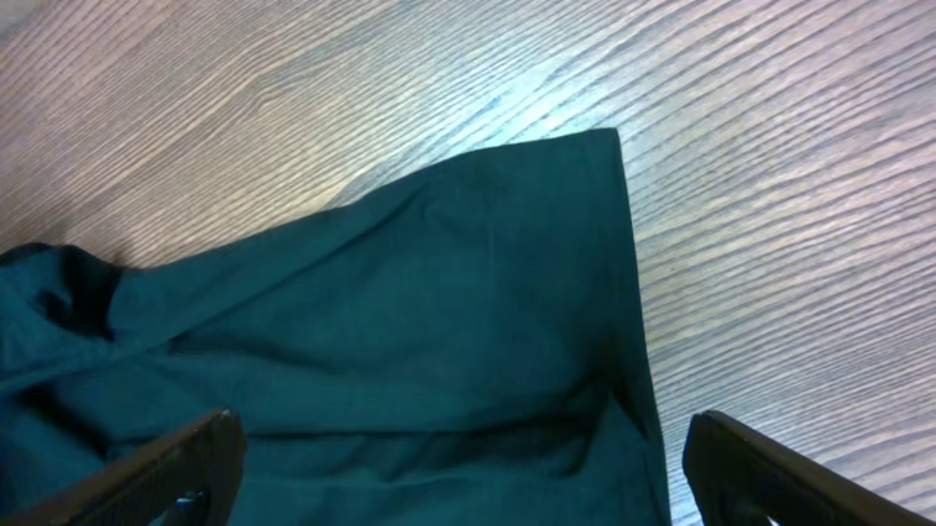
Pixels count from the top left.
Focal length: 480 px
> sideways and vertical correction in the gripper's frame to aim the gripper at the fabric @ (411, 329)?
Left: 37 millimeters / down: 107 millimeters
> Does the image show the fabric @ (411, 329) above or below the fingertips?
Above
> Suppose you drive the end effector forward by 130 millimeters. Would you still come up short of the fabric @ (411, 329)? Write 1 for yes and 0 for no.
1
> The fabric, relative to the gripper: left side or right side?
Left
